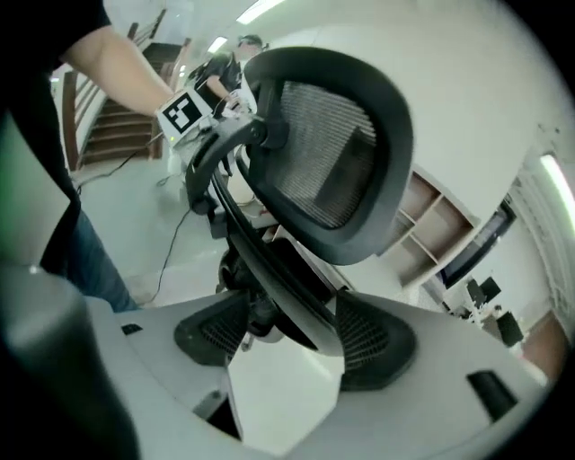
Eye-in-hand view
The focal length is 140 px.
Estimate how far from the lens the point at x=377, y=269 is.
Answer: 70.1 centimeters
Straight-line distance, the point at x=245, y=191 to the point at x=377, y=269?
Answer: 134.9 centimeters
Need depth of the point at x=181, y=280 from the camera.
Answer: 85.1 centimeters
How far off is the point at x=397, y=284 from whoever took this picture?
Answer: 68.1 centimeters
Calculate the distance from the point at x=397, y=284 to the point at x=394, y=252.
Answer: 21.3 centimeters
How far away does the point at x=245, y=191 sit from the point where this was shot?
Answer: 137.8 centimeters
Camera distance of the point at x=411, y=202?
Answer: 64.4 centimeters
